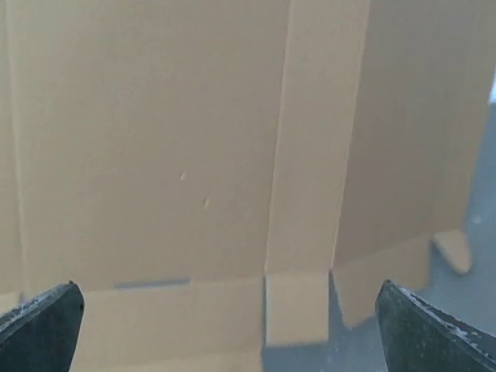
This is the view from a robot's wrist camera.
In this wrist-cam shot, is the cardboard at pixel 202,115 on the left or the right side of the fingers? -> left
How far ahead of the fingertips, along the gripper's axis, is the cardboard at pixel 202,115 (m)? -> about 0.199 m
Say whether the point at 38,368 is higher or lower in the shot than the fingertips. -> lower
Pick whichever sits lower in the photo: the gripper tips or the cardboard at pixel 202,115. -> the gripper tips
